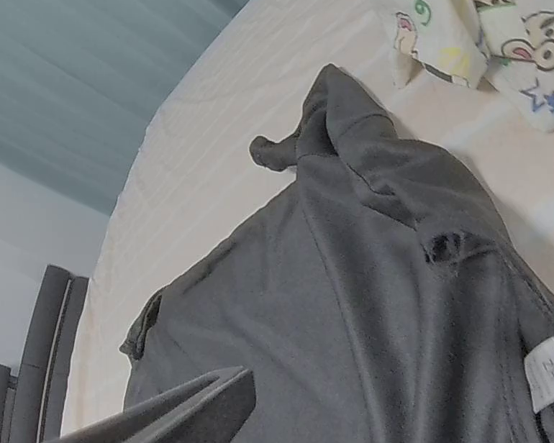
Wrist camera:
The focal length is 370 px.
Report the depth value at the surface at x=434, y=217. Roughly 0.140 meters from the viewpoint.
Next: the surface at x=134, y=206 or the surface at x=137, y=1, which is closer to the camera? The surface at x=134, y=206.
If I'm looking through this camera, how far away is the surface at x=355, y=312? 0.202 meters, roughly.
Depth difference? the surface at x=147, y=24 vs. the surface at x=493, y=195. The surface at x=147, y=24 is farther by 1.357 meters.
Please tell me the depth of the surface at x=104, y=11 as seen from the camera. Around 1.484 meters.
